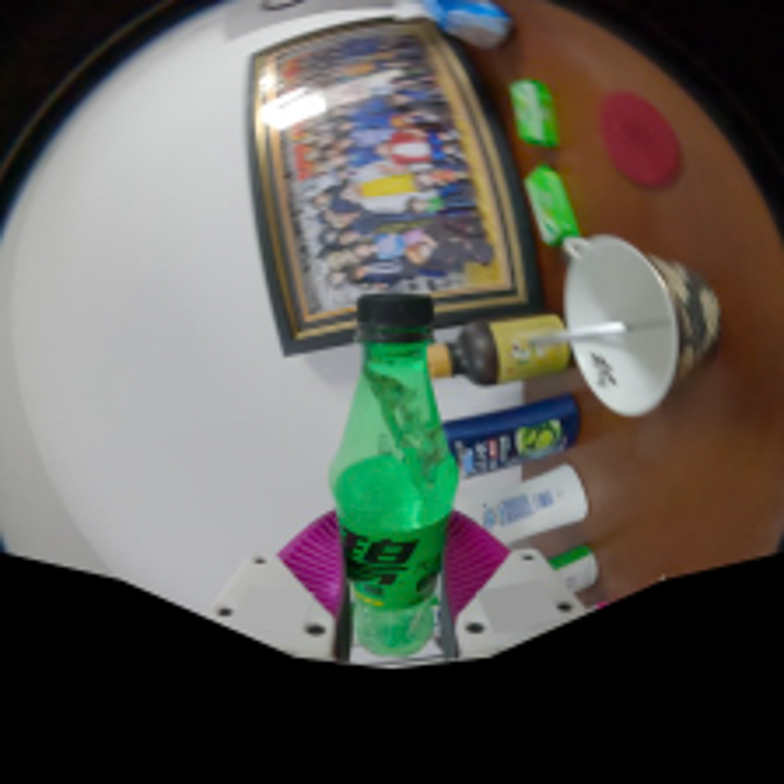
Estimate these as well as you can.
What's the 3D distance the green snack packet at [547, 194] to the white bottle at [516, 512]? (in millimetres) 356 millimetres.
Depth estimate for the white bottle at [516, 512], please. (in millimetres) 321 millimetres.
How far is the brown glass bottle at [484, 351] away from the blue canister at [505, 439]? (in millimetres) 99 millimetres.
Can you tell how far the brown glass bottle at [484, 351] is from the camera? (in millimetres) 301 millimetres.
